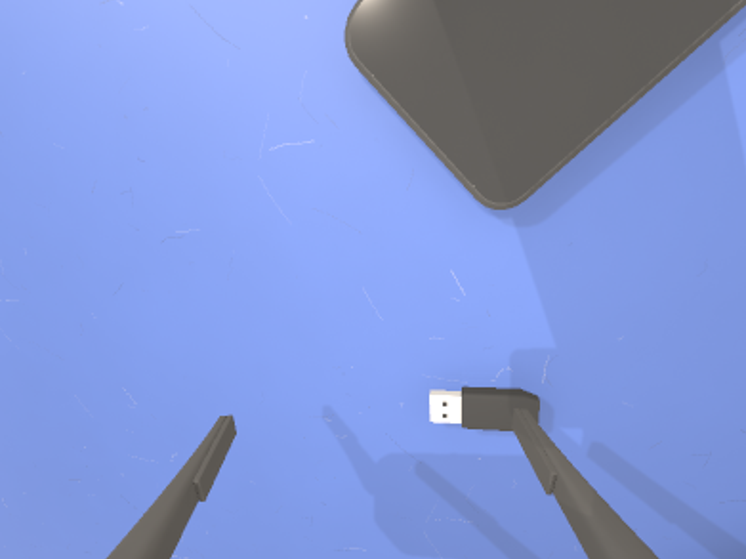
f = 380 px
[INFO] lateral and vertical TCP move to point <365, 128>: 0.2 cm left and 8.1 cm up
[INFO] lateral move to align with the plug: 4.1 cm right
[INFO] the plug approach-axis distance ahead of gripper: 2.3 cm
